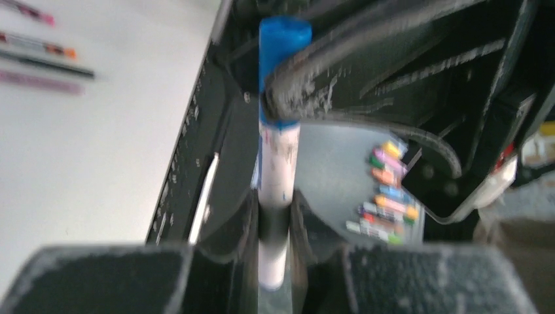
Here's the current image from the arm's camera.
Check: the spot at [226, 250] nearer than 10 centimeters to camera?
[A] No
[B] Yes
B
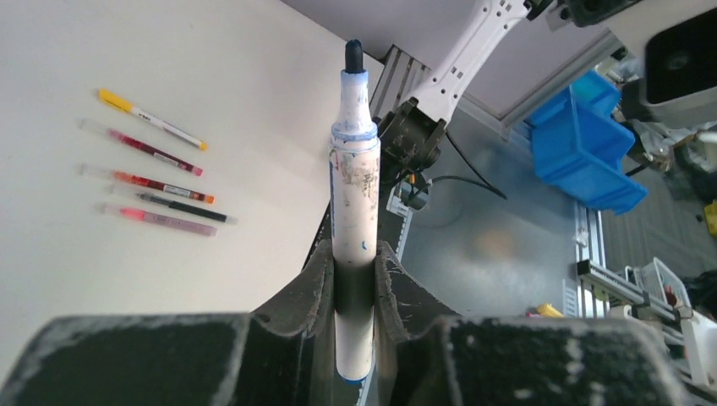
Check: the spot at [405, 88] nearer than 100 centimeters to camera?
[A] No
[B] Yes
B
